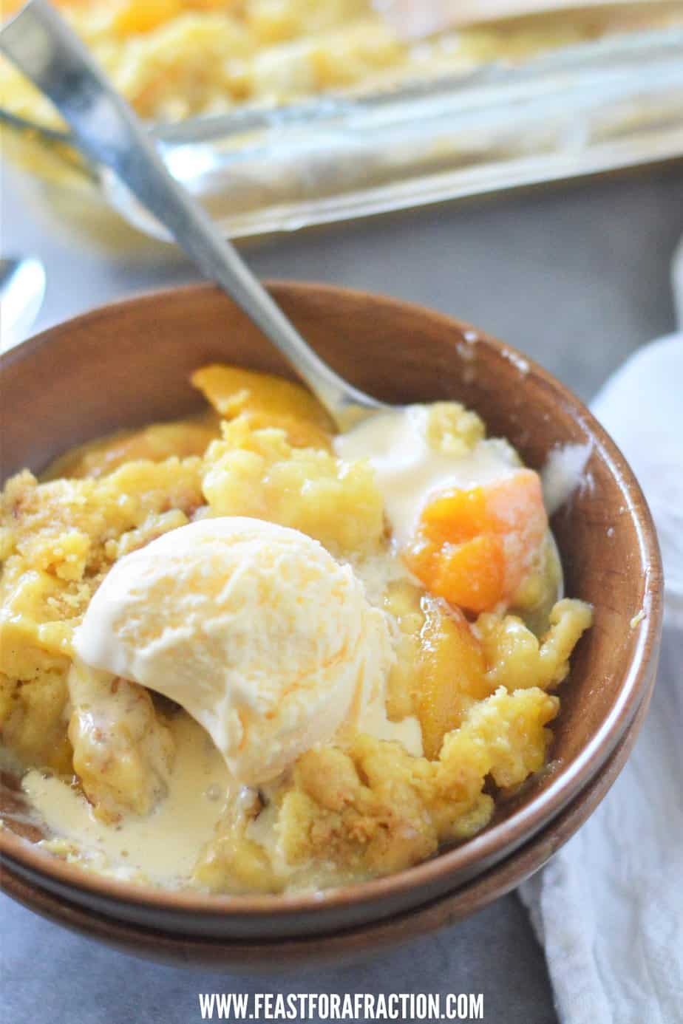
From the lens, the scoop of vanilla ice cream @ <244, 637> is about 27.3 centimeters away.
The peach slice @ <480, 541> is at a depth of 31.1 centimeters.
The spot at <80, 826> has a depth from the camera of 27.8 centimeters.
The photo places the spot at <476, 869> at a depth of 25.8 centimeters.
The distance from the camera to the spot at <501, 538> comes out to 31.3 centimeters.
Seen from the camera, the spot at <365, 663> lies at a depth of 28.8 centimeters.
The 3D distance between the peach slice @ <480, 541> and the spot at <80, 826> comes to 9.8 centimeters.
